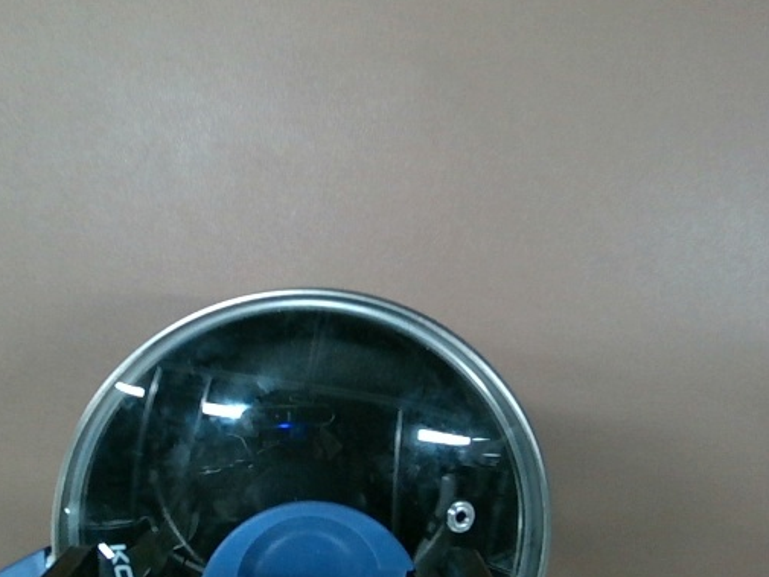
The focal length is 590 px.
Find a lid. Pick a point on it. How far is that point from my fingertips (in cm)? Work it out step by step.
Where the fingertips would meet: pixel (275, 560), depth ~ 16.4 cm
Lid: pixel (282, 398), depth ~ 19.7 cm
Forward = object depth - fingertip depth = 19.7 - 16.4 = 3.3 cm
Right of the fingertips ~ 0.0 cm
Down from the fingertips ~ -4.2 cm
Distance = sqrt(forward**2 + right**2 + down**2) = sqrt(3.3**2 + 0.0**2 + (-4.2)**2) = 5.3 cm
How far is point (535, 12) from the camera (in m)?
0.27
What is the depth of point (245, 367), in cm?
19.6
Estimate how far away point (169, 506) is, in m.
0.20
